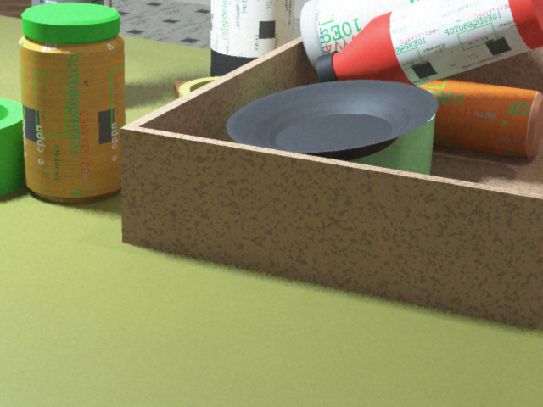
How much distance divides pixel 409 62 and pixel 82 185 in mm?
245

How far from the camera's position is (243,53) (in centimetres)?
100.4

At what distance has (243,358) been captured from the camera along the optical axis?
57.1cm

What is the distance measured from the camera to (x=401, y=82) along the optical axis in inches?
32.00

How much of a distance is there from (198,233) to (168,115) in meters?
0.086

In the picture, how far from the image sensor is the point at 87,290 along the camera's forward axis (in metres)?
0.639

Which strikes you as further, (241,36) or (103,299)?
(241,36)

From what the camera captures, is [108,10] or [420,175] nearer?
[420,175]

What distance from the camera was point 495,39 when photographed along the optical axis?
76.9 centimetres

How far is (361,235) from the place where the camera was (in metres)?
0.636

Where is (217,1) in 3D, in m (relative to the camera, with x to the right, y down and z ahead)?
(-0.048, -0.181, 1.003)

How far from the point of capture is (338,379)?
1.818ft

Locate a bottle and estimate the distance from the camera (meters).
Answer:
(436, 41), 0.783 meters

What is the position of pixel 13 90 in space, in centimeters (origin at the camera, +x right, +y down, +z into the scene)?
(-23.6, -10.3, 102.4)

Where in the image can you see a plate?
(333, 118)

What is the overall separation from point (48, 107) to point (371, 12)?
27.4cm

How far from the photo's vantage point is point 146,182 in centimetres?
68.3

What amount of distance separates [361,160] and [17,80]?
0.420 m

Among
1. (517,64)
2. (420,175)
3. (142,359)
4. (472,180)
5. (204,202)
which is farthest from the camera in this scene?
(517,64)
